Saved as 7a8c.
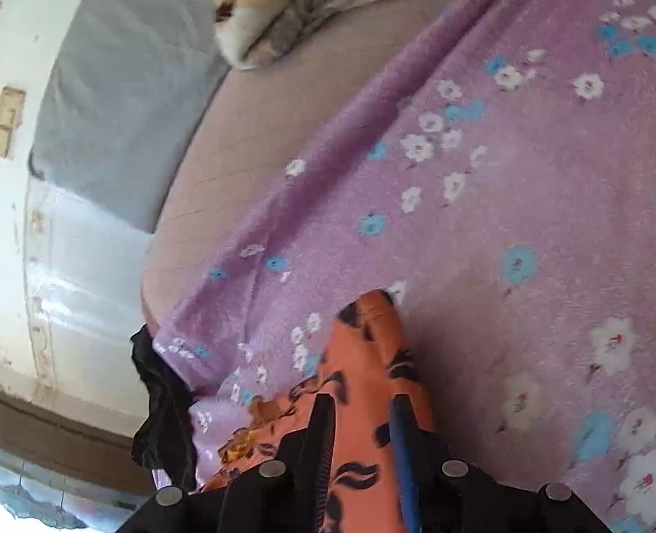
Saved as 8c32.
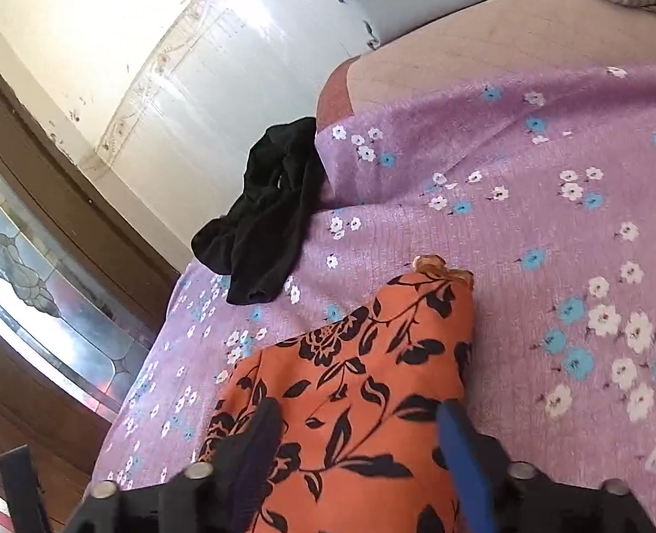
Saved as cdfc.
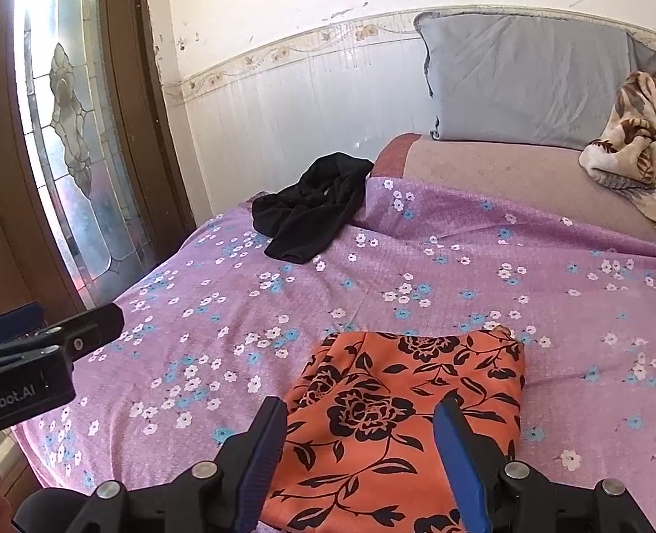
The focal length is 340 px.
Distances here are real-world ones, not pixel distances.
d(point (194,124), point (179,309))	86.0 cm
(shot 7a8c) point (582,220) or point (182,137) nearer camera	Point (582,220)
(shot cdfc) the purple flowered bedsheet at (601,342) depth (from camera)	34.9 cm
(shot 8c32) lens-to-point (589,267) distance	19.3 cm
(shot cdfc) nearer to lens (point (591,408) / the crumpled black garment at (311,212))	Point (591,408)
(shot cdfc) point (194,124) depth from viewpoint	113.7 cm
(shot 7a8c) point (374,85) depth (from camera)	28.6 cm
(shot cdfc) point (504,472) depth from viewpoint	6.5 cm
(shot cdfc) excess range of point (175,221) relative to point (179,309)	60.4 cm
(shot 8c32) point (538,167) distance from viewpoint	29.7 cm
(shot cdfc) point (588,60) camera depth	52.4 cm
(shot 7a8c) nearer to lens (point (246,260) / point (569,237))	Point (569,237)
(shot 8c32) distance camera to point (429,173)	41.9 cm
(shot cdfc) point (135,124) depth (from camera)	94.1 cm
